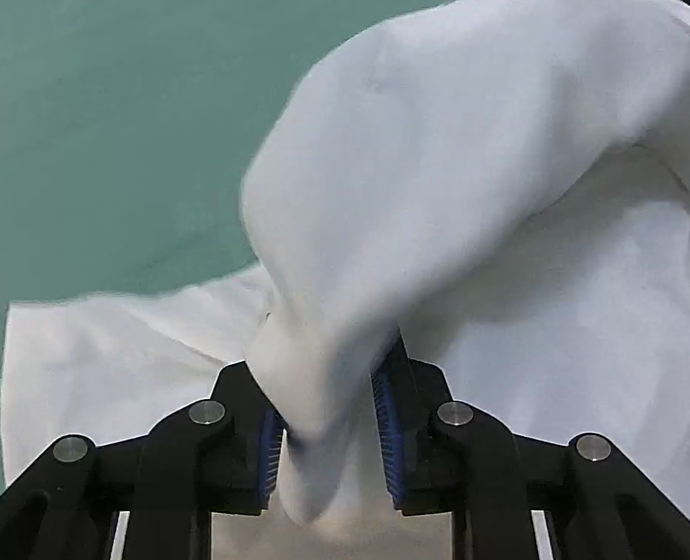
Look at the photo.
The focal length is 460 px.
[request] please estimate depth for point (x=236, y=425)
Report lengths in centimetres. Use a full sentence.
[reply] The distance from the camera to point (x=236, y=425) comes out to 8.2 cm.
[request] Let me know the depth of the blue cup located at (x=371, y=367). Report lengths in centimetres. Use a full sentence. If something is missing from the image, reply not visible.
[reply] not visible
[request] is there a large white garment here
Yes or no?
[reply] Yes.
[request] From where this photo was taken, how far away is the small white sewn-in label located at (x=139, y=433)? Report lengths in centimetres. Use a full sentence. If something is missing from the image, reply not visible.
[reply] not visible
